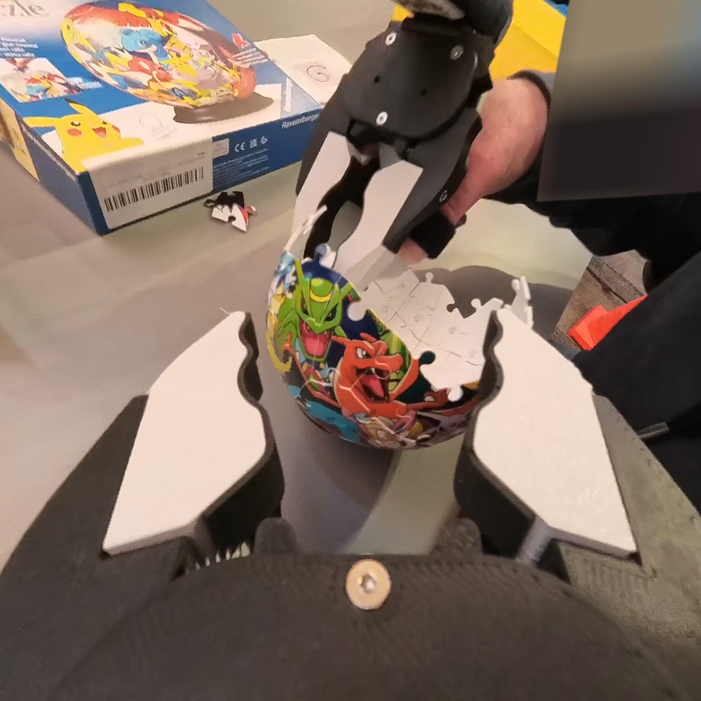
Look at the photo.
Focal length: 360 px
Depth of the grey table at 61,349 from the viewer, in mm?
Estimated at 193 millimeters.
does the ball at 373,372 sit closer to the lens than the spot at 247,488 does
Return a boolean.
False
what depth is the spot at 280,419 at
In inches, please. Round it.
It's about 8 inches away.
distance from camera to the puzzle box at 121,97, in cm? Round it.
22 centimeters from the camera.
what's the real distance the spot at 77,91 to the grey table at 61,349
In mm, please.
~153 millimeters
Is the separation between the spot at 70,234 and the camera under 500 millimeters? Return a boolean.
True
